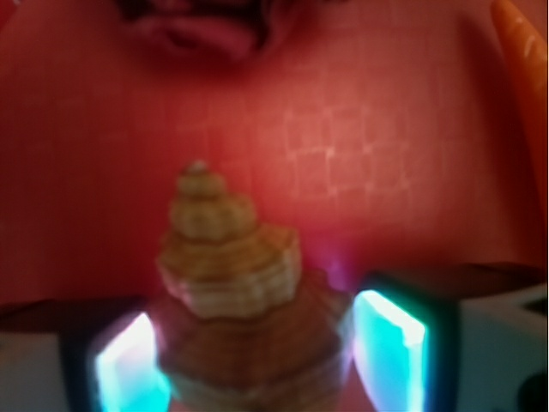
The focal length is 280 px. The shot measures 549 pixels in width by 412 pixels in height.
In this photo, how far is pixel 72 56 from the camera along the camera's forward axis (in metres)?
0.05

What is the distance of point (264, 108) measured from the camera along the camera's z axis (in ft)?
0.18

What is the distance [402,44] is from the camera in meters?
0.05

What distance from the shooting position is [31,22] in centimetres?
4.9

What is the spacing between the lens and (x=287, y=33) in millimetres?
52

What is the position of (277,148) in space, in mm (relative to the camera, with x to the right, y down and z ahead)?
(3, -12, 55)

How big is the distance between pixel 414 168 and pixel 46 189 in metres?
0.07

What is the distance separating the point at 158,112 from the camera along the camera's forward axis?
0.173ft

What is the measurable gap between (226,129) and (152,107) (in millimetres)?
15

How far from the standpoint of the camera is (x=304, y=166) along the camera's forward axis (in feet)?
0.18

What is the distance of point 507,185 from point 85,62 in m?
0.09

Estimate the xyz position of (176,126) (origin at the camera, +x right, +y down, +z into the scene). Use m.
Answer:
(-0.016, -0.016, 0.053)

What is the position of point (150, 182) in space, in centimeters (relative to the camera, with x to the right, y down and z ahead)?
(-2.1, -0.5, 5.4)

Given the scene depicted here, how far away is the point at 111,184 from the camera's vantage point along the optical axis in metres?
0.05

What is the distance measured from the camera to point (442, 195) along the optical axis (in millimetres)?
58

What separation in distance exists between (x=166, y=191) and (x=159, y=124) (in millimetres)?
13

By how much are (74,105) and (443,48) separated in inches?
2.96

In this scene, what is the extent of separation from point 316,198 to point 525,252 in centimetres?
5.5
